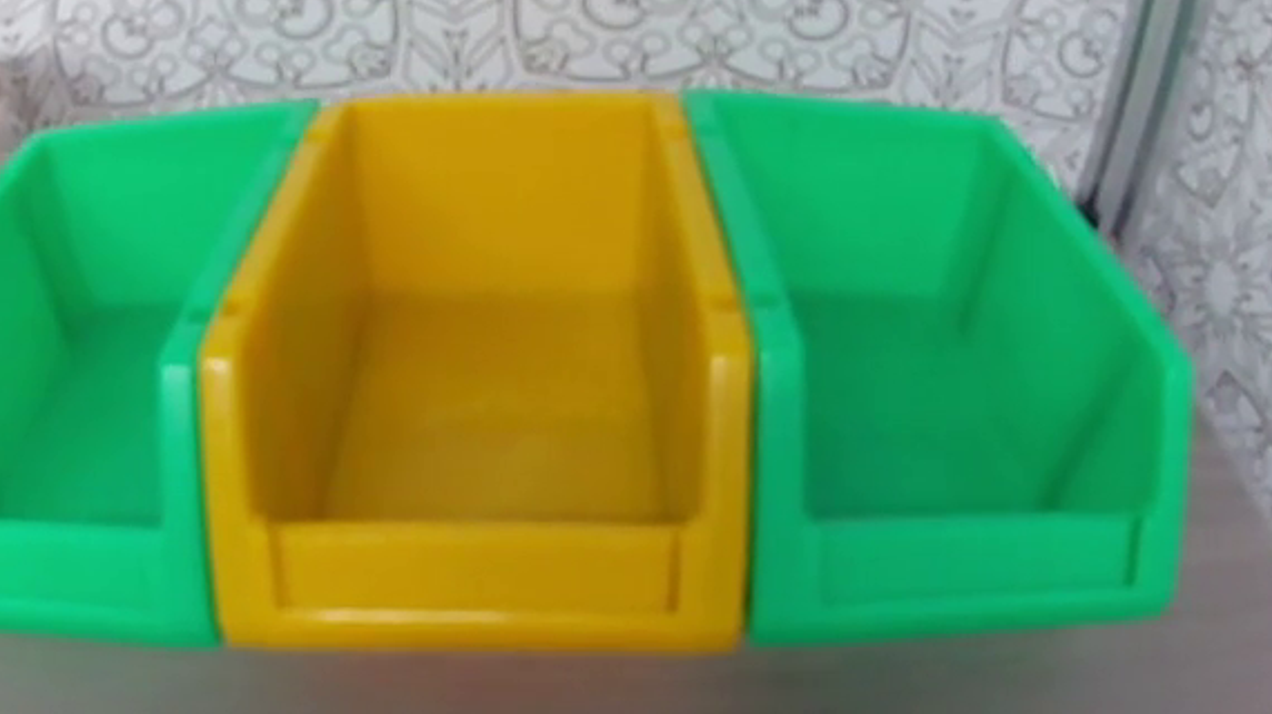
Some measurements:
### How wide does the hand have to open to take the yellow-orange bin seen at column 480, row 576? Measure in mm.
118 millimeters

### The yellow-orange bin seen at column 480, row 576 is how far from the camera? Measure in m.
0.199 meters

